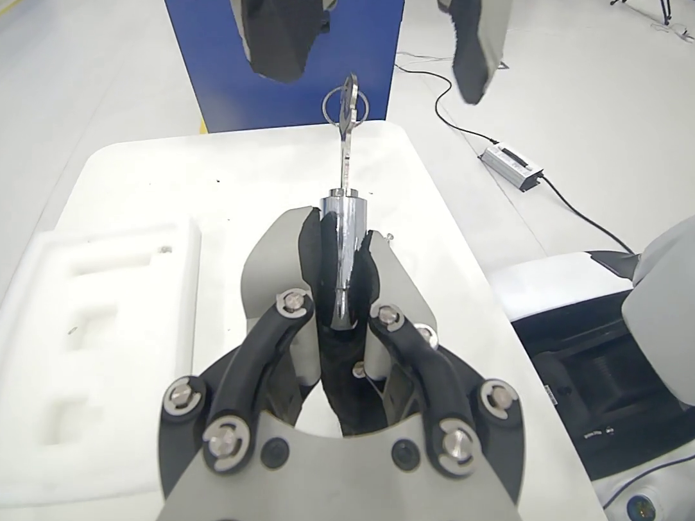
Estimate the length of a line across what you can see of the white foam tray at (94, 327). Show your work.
Real span ≈ 29.2 cm
Opposite edges: (46, 503), (118, 232)
Apparent span = √((118 − 46)² + (503 − 232)²) = 280 px
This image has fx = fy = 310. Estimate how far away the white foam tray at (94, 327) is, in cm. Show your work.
Distance from the camera = focal length × real span / apparent span = 310 × 29.2 / 280 = 32.3 cm
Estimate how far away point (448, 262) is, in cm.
42.5
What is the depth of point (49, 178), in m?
1.322
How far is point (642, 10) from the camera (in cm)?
333.4
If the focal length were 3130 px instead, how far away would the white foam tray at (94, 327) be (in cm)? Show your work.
Distance from the camera = focal length × real span / apparent span = 3130 × 29.2 / 280 = 326.4 cm
